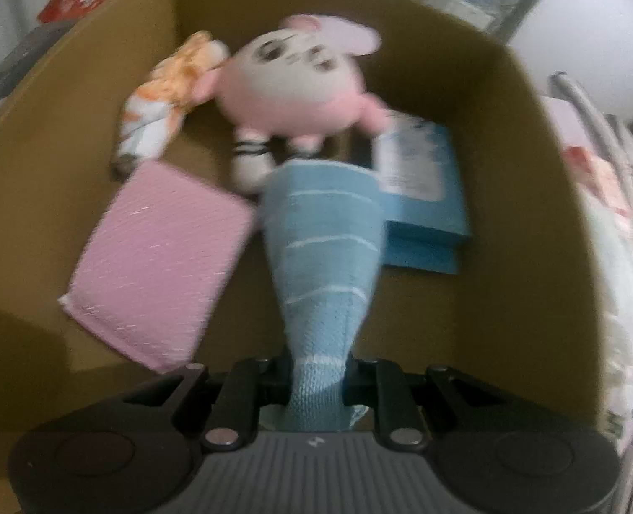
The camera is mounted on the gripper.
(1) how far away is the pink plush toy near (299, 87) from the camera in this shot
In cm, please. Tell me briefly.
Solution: Approximately 16.9 cm.
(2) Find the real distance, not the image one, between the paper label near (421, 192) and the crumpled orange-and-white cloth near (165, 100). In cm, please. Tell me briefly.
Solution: About 18.7 cm.
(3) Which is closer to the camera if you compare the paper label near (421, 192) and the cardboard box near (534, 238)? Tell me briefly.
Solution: Looks like the cardboard box.
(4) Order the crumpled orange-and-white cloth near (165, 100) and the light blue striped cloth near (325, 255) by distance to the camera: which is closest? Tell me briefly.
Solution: It's the light blue striped cloth.
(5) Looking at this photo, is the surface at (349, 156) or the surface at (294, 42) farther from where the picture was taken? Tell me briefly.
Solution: That would be the surface at (349, 156).
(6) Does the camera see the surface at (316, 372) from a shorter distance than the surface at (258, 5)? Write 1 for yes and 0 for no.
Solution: 1
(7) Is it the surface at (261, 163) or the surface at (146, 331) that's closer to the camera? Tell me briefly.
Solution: I'd say the surface at (146, 331).
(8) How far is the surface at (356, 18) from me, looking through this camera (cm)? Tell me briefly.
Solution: Roughly 19.3 cm from the viewpoint.
